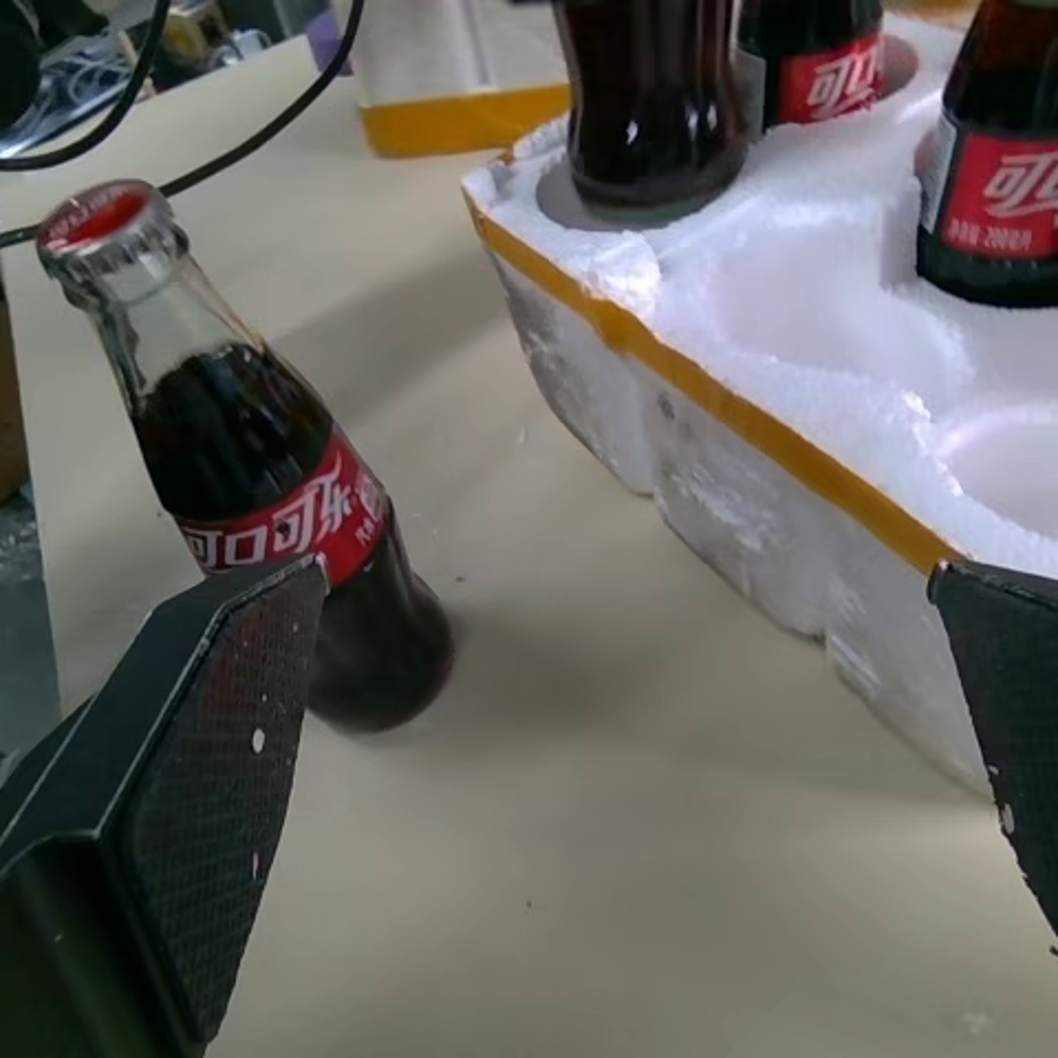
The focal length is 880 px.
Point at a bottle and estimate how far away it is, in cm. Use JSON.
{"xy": [261, 479], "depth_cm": 20.3}
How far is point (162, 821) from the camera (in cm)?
6.2
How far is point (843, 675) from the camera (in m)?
0.247
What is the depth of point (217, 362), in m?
0.193
